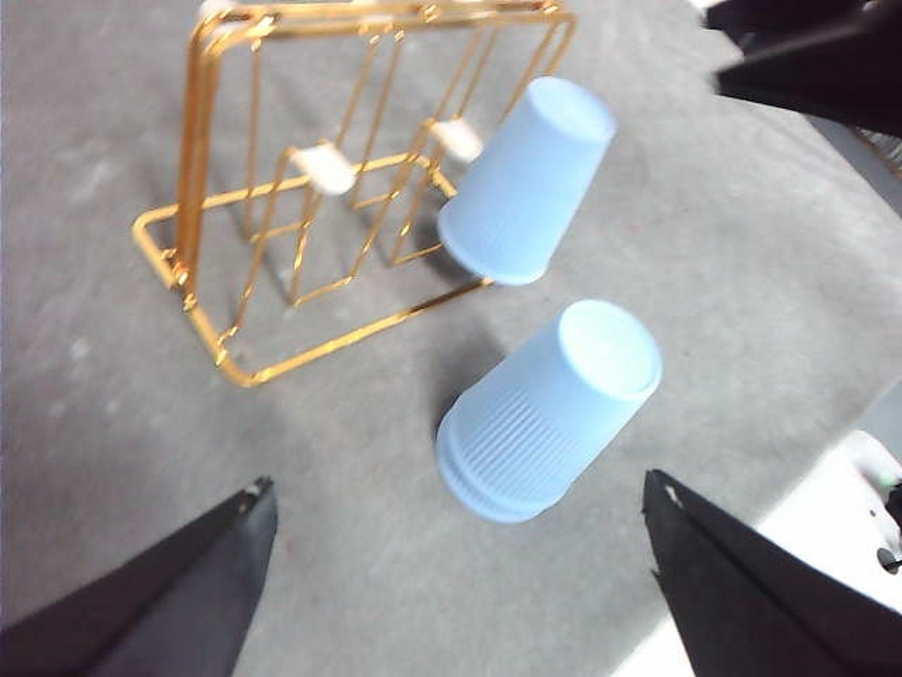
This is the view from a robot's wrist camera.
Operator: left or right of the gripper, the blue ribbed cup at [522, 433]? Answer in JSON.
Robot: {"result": "right"}
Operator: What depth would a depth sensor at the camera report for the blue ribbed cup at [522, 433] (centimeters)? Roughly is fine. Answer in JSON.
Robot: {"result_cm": 32}
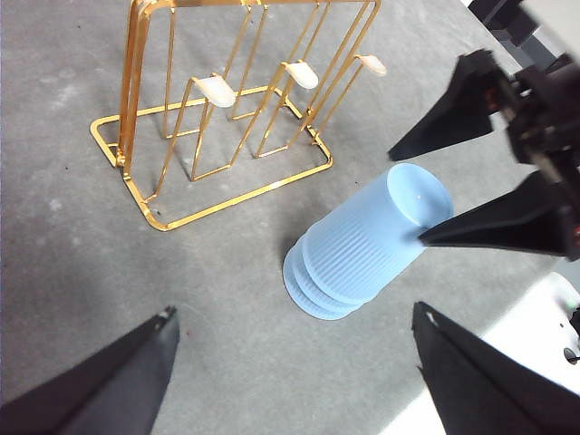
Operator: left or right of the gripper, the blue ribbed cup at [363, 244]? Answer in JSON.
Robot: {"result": "right"}
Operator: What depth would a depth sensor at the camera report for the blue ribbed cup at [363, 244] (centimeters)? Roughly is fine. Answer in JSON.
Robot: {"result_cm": 30}
